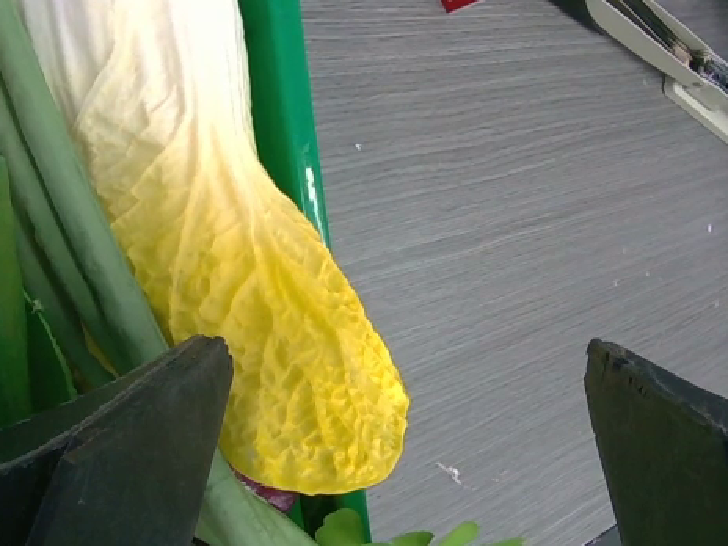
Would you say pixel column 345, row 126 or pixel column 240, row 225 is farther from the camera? pixel column 345, row 126
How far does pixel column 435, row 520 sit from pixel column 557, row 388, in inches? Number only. 4.4
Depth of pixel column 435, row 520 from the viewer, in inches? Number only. 13.6
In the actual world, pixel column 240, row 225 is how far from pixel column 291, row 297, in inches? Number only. 1.0
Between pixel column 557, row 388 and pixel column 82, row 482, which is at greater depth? pixel column 557, row 388
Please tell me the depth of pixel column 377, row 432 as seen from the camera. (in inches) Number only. 7.2
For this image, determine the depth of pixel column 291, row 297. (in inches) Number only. 7.3
